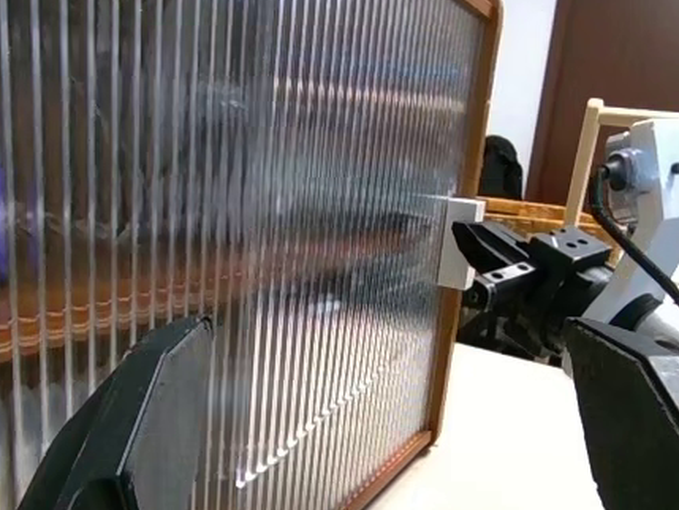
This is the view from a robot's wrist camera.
Q1. Which is nearer to us in this shot, point 225,331 or point 405,458?
A1. point 225,331

Q2. Which is nearer to us in this shot, point 508,287 or point 45,230?
A2. point 45,230

Q3. Which is nearer to us in this shot, point 35,40 or point 637,491?
A3. point 637,491

Q4. Please give distance of point 637,491 from point 508,287. Use centimeters.
A4. 26.7

Q5. Judging from the image, how far is point 35,40 from point 45,230 (centimeters)?
A5. 4.6

Q6. Depth of point 276,171 from the viewer (centimeters)?
A6. 24.0

Q7. Give the 3D distance separating point 225,331 and point 276,171. Use centimeters.
A7. 6.3

